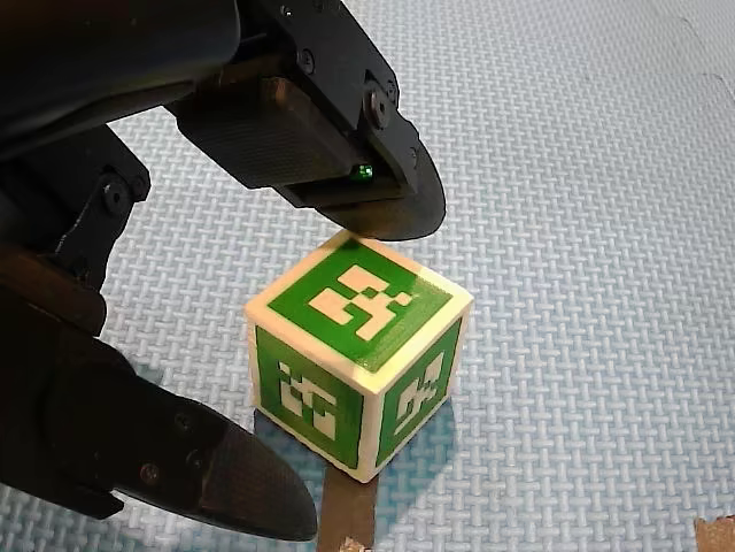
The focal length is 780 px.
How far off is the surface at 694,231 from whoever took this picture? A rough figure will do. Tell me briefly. The camera is 222 millimetres from the surface at 694,231.
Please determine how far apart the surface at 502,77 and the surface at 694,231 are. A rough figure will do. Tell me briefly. The distance is about 99 millimetres.
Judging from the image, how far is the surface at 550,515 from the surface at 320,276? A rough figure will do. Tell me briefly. Around 74 millimetres.
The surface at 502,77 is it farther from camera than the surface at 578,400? yes
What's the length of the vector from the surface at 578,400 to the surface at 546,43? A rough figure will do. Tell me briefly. 185 millimetres or so.
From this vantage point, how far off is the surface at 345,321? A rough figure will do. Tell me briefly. I'd say 156 millimetres.
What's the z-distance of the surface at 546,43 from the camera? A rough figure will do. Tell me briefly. Depth: 299 millimetres.
